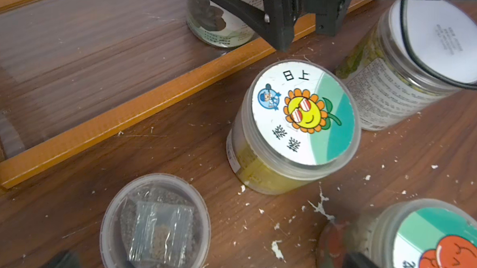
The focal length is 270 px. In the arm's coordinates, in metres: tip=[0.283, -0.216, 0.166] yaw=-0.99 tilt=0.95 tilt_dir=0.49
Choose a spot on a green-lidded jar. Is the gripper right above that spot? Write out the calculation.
Green-lidded jar: at (293, 138)
Where the gripper would land: (188, 254)
Error right in the picture ≈ 0.068 m
Error up in the picture ≈ 0.065 m
Picture right, in the arm's axes = (cos(yaw), sin(yaw)) = (cos(-0.99), sin(-0.99)) = (0.549, -0.836)
Picture up, in the arm's axes = (-sin(yaw), cos(yaw)) = (0.836, 0.549)
Move = error right × picture right + error up × picture up = 0.068 × (0.549, -0.836) + 0.065 × (0.836, 0.549) = (0.092, -0.021) m
Target = tip + move = (0.283, -0.216) + (0.092, -0.021) = (0.375, -0.237) m
Length of the move = √(0.092² + (-0.021)²) = 0.094 m
Lined up (within 0.02 m)? 0.094 ≥ 0.02, so no
